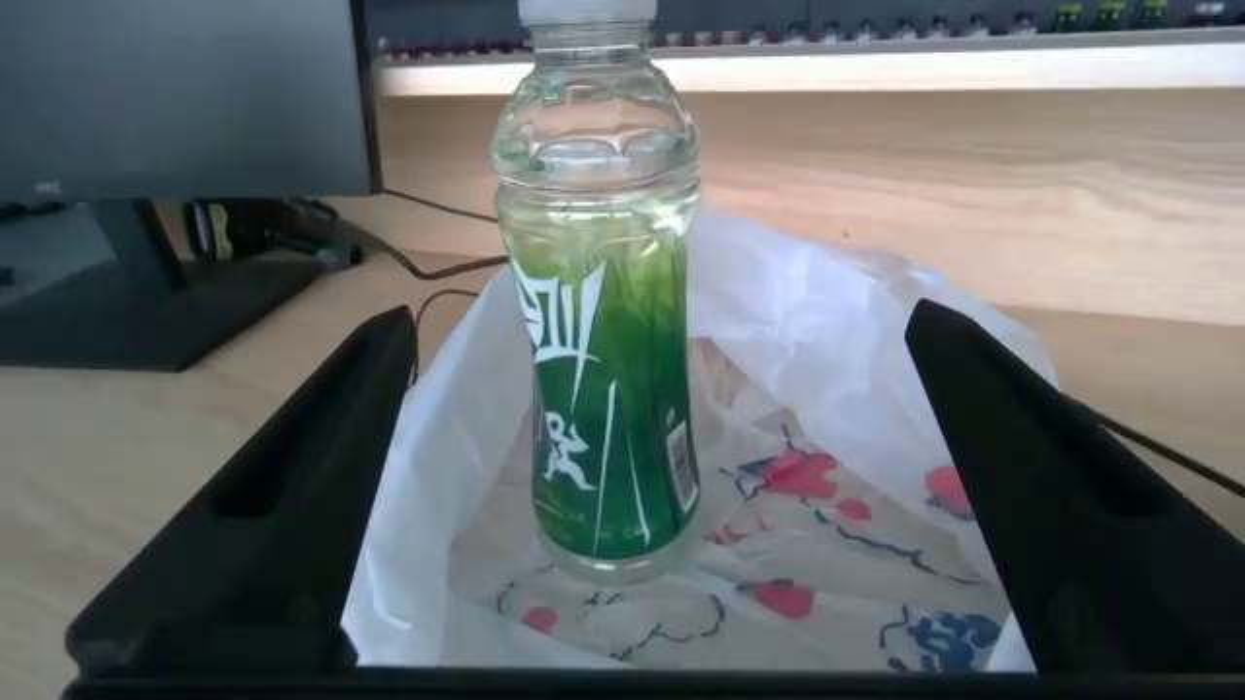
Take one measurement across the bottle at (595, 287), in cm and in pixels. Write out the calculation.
Actual span ≈ 5.7 cm
Opposite edges: (517, 288), (686, 287)
Span in the image = √((686 - 517)² + (288 - 287)²) = 169 px
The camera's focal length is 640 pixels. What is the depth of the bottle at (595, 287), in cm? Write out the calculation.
Depth = focal length · actual span / span in the image = 640 · 5.7 / 169 = 21.6 cm
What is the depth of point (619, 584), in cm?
26.1
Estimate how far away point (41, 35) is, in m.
0.44
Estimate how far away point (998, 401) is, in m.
0.09
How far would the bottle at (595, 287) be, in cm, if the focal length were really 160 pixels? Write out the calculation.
Depth = focal length · actual span / span in the image = 160 · 5.7 / 169 = 5.4 cm
